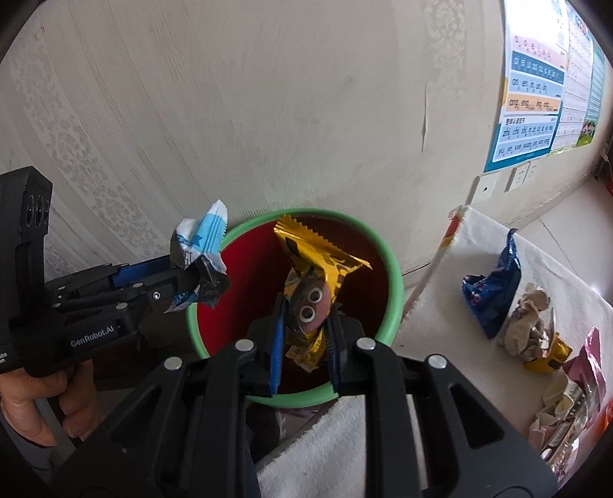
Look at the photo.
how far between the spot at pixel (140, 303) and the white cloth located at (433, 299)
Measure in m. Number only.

0.261

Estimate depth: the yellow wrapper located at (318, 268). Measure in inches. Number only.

4.3

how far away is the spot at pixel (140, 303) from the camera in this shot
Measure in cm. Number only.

10.4

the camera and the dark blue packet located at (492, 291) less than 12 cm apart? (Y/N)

N

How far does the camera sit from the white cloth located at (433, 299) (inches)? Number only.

8.8

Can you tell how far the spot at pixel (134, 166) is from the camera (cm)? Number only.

23.2

